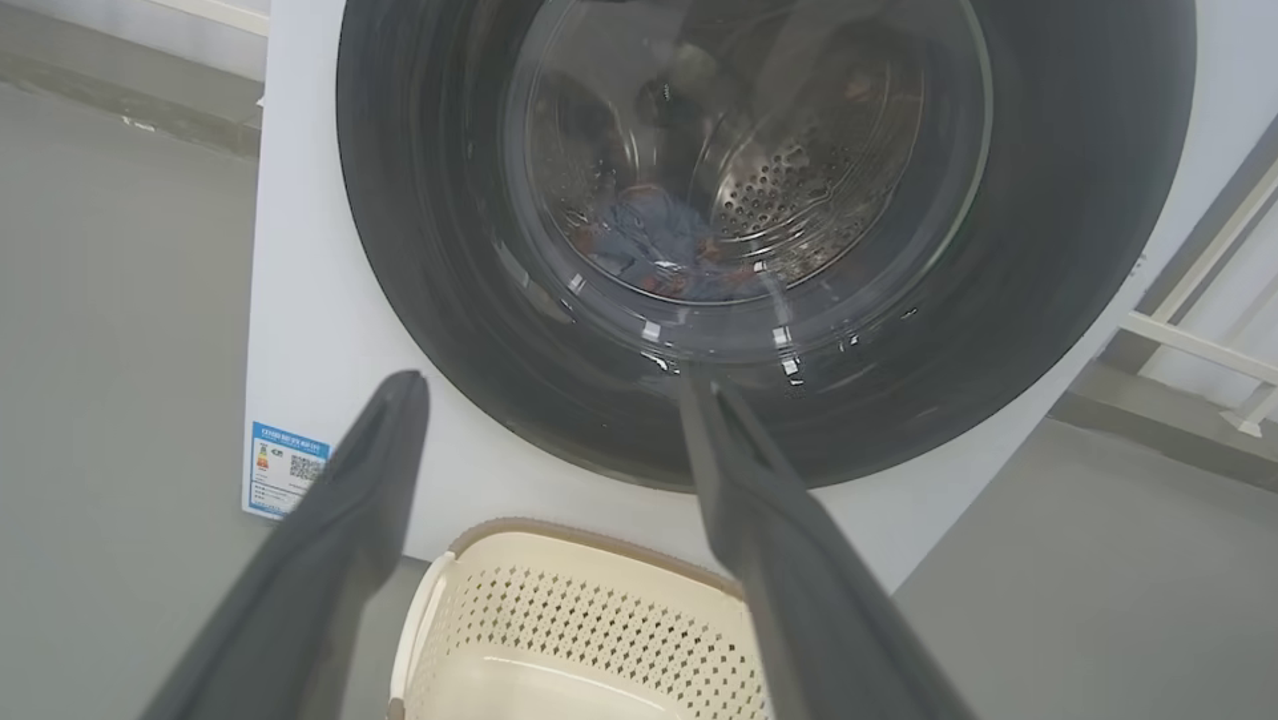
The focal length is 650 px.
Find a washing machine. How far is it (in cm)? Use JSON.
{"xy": [775, 91], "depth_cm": 40.6}
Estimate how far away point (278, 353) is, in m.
0.507
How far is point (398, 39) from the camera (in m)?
0.356
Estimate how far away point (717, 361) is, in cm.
48.2
